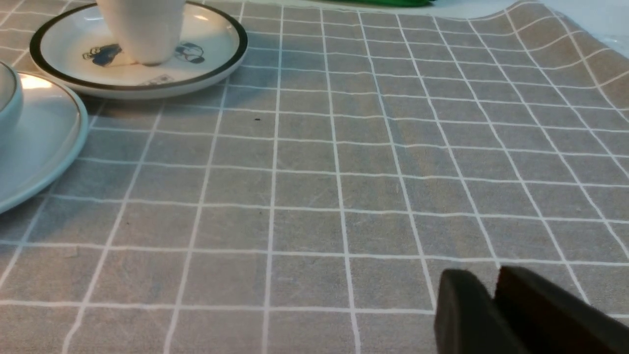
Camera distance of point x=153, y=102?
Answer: 38.3 centimetres
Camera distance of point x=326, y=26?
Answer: 53.1 centimetres
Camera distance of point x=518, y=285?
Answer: 9.9 centimetres
